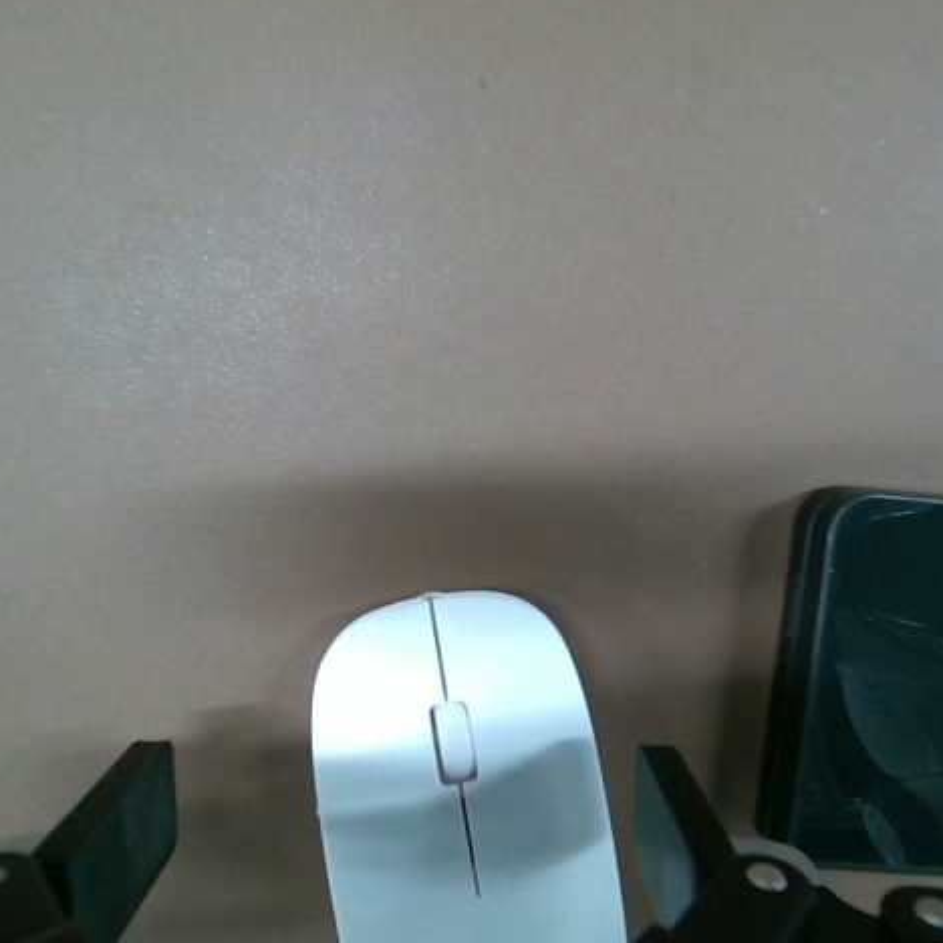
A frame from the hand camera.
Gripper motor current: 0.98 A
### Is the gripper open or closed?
The gripper is open.

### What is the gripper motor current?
0.98 A

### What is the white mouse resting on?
A plain brownish-grey surface

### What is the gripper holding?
Nothing yet

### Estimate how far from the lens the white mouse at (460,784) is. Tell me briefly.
Depth: 15.5 centimeters.

